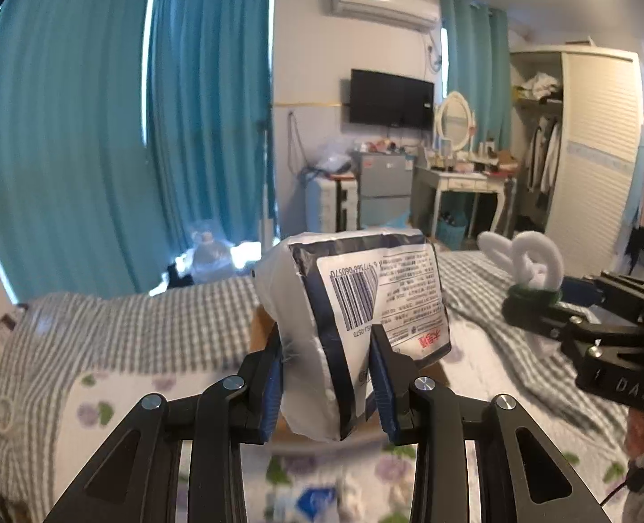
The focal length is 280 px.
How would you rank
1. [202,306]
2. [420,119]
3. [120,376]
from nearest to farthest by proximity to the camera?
[120,376] → [202,306] → [420,119]

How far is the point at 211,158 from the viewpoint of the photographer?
1.829m

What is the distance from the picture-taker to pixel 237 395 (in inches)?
2.87

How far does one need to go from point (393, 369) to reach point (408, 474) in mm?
301

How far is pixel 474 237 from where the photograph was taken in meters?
2.392

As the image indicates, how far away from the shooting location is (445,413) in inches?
2.41

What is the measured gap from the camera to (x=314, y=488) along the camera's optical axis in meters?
0.239

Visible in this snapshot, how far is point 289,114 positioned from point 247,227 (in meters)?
0.926

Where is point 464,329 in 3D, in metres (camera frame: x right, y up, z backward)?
(0.269, -0.129, -0.462)

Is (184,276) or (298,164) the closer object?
(184,276)

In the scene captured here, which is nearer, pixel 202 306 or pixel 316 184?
pixel 202 306

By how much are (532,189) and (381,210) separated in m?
1.659

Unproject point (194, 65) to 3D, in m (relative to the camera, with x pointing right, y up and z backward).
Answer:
(-0.927, 1.417, -1.475)

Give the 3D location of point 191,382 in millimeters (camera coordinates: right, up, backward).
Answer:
(-203, -187, -365)

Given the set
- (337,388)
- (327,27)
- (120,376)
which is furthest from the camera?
(327,27)

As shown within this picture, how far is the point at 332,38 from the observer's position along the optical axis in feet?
5.087

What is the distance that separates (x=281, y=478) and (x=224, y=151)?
2.004 metres

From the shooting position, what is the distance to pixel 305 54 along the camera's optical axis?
5.208 feet

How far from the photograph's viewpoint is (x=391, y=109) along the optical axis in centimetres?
183.4

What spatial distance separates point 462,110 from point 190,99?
216.2cm

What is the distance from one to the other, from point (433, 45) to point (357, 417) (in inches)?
103.83

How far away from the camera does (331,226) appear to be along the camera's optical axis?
1.795m

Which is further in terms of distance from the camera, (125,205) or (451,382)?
(125,205)
